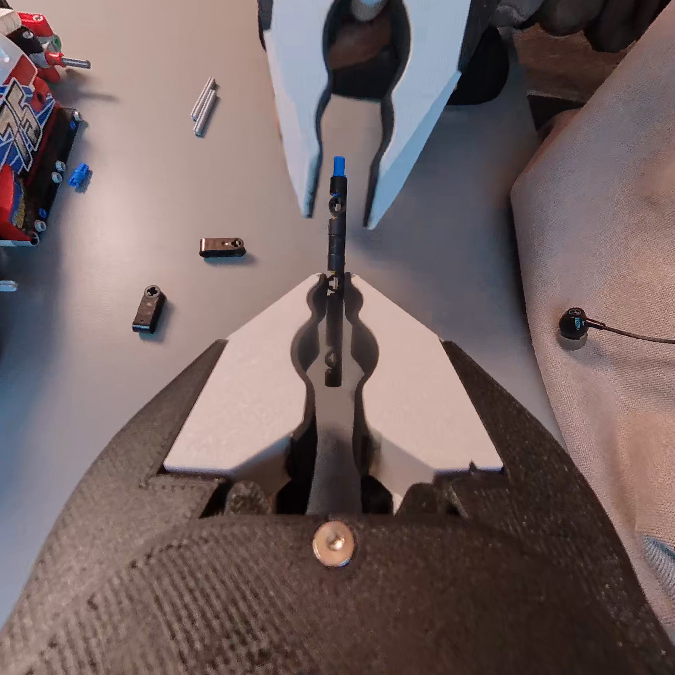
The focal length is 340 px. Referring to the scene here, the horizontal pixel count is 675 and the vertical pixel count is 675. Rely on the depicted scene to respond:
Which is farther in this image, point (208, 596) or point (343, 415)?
point (343, 415)

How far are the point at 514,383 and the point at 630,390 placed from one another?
46 mm

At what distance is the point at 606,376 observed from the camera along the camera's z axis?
15.7 centimetres

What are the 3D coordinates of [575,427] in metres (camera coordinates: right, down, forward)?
(0.112, 0.041, 0.167)

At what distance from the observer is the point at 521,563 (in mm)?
51

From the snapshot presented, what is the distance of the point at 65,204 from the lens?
180mm

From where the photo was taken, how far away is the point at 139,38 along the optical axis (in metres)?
0.228

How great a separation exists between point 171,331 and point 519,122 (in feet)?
0.943

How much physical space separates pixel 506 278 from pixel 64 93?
298 millimetres

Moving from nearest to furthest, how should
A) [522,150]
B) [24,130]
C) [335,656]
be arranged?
[335,656] < [24,130] < [522,150]

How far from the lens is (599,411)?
15.9 cm

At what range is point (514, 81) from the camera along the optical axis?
267 millimetres

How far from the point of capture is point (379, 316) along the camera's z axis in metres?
0.106

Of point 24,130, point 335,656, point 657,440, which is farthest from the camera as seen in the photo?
point 24,130

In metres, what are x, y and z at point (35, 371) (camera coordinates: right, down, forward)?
(-0.133, 0.014, 0.153)

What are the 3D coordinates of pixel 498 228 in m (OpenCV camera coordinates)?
(0.103, -0.071, 0.215)

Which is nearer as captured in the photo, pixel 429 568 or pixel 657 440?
pixel 429 568

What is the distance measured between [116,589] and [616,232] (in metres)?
0.207

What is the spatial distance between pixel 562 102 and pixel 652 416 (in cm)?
29.1

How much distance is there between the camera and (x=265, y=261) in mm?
186

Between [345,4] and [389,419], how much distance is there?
14.5 centimetres

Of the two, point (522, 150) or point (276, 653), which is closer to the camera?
point (276, 653)

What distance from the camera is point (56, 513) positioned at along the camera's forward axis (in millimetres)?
139
